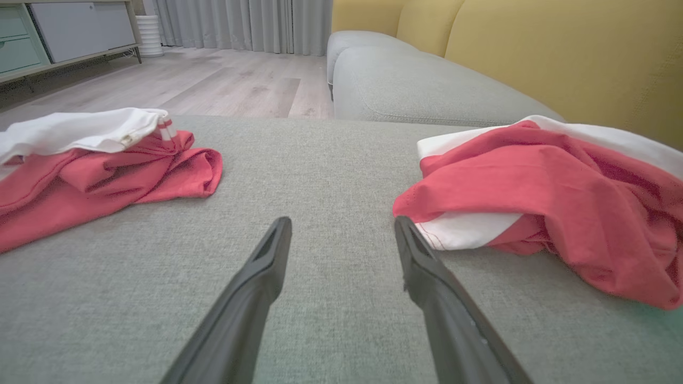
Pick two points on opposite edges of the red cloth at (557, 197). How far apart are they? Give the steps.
Actual span ≈ 8.4 cm
Edge pixels: (539, 249), (579, 140)
Span in pixels = √((579 − 539)² + (249 − 140)²) = 116 px
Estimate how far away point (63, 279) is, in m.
0.148
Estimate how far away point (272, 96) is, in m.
1.730
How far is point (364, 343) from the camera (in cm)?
13.4
